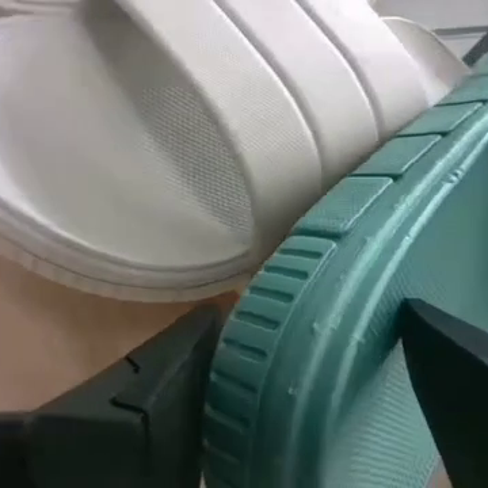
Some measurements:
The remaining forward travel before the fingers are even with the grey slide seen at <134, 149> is 2.5 centimeters.
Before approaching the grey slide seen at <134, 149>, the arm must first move 5.0 centimeters left and 3.6 centimeters up.
